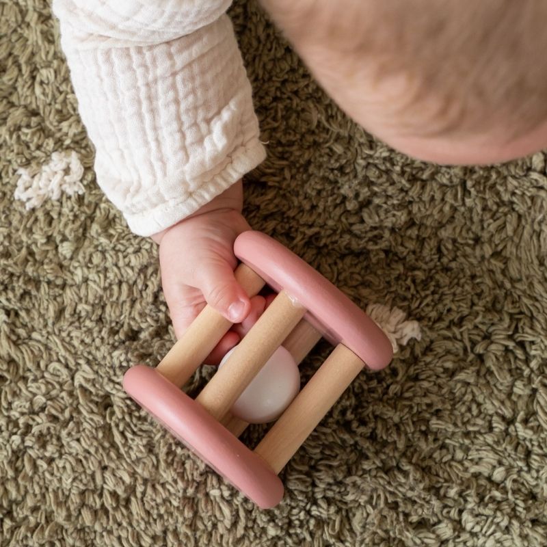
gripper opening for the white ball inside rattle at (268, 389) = 3cm
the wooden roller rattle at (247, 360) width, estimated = 9cm
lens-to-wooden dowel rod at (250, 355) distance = 41cm
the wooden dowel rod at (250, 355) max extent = 6cm
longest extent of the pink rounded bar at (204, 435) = 8cm
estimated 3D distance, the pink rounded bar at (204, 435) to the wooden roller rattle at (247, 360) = 4cm
